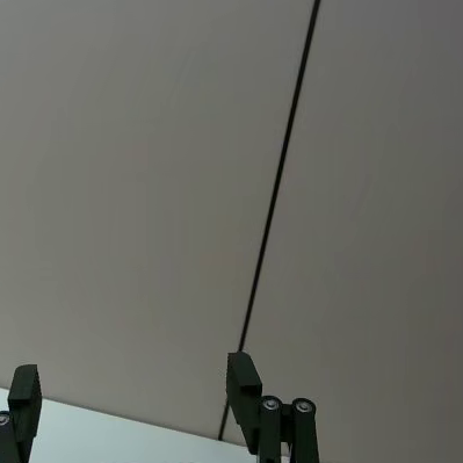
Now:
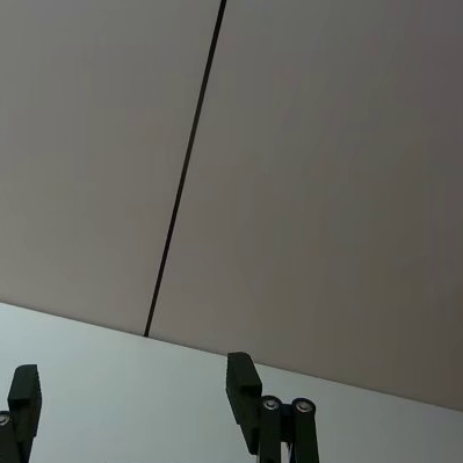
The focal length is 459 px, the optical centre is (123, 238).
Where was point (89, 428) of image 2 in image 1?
out of view
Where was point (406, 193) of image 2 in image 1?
out of view
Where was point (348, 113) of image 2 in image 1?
out of view
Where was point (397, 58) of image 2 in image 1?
out of view
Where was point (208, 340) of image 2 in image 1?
hidden
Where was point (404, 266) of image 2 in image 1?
out of view
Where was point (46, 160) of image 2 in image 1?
[117, 254]
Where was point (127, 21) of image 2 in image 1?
[203, 110]
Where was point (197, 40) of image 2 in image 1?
[282, 125]
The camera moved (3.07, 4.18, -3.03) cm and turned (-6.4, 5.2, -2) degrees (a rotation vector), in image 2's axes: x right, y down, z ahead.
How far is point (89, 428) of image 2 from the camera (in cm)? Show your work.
Same point in image 1: out of view, so can't triangulate
Depth ≈ 38.1 cm
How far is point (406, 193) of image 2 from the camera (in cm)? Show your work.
Same point in image 1: out of view, so can't triangulate
Depth ≈ 38.4 cm
